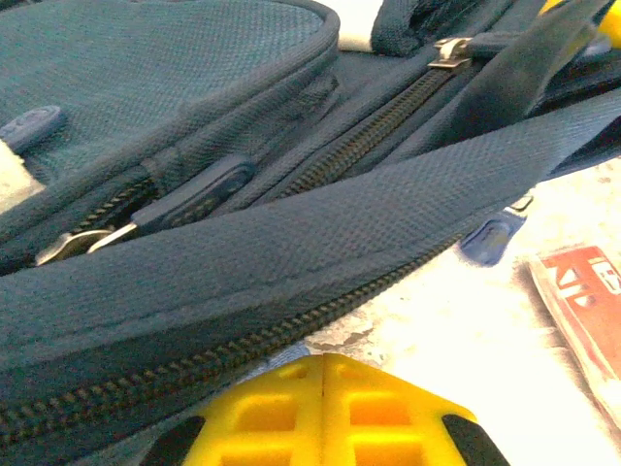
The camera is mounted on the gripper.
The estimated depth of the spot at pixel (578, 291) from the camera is 9.8 inches.
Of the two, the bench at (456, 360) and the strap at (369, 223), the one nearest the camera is the strap.
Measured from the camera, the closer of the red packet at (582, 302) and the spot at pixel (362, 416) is the spot at pixel (362, 416).
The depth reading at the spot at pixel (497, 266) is 10.1 inches.
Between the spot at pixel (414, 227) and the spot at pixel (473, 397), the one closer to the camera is the spot at pixel (414, 227).
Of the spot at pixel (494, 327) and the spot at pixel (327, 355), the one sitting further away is the spot at pixel (494, 327).
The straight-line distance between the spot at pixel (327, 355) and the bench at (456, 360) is 6.2 inches.
